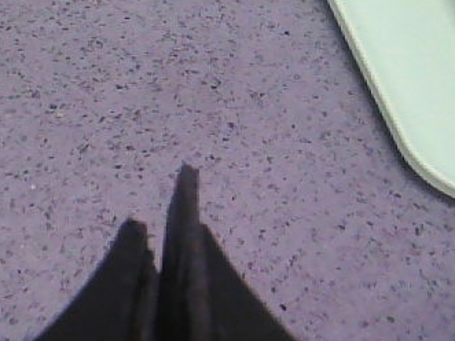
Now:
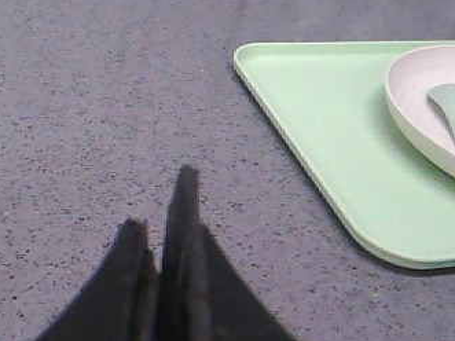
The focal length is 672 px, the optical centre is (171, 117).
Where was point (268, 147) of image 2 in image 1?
[305, 8]
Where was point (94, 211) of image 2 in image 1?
[71, 95]
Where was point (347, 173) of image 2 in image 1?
[401, 53]
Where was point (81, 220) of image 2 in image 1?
[54, 109]
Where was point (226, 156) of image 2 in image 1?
[249, 18]
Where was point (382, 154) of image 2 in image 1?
[449, 26]
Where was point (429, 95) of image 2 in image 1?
out of view
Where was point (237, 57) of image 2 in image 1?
out of view
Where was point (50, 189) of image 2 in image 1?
[15, 57]
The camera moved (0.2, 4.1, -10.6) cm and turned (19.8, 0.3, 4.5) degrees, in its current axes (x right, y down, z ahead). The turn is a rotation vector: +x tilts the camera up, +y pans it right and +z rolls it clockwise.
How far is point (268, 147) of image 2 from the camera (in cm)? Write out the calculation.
Match in image 1: (305, 8)
Lens distortion: small
Corrected for the turn = (305, 8) rotated by (-19.8, -0.3, -4.5) degrees = (302, 232)
Disparity in y = 232 - 147 = 85 px
Pixels from centre = 232 - 117 = 115 px
Depth = (focal length * move down - pixels from centre * move ahead) / disparity = (672 * 4.1 - 115 * (-10.6)) / 85 = (2755.2 - (-1219)) / 85 = 3974.2 / 85 = 46.8 cm
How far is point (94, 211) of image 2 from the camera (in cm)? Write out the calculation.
Match in image 1: (71, 95)
Lens distortion: small
Corrected for the turn = (71, 95) rotated by (-19.8, -0.3, -4.5) degrees = (70, 343)
Disparity in y = 343 - 211 = 132 px
Pixels from centre = 343 - 117 = 226 px
Depth = (focal length * move down - pixels from centre * move ahead) / disparity = (672 * 4.1 - 226 * (-10.6)) / 132 = (2755.2 - (-2395.6)) / 132 = 5150.8 / 132 = 39.0 cm
